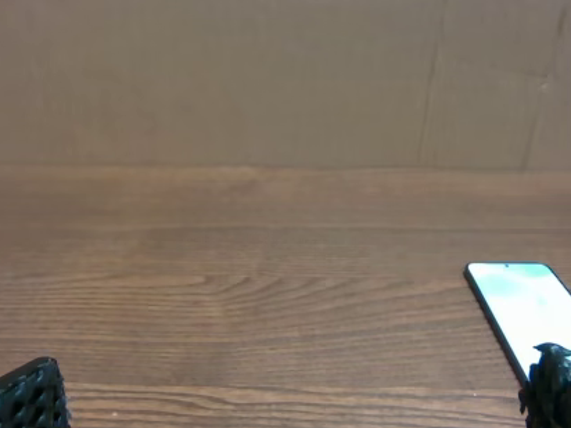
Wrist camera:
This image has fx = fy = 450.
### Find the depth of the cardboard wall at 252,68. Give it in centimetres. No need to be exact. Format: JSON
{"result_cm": 57}

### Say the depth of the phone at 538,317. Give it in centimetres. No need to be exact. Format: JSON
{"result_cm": 35}

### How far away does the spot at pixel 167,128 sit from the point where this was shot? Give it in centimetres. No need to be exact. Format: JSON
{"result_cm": 60}

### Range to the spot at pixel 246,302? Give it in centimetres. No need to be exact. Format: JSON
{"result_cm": 37}

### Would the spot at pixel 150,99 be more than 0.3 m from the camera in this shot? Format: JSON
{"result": true}

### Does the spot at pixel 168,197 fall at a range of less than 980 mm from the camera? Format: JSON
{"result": true}

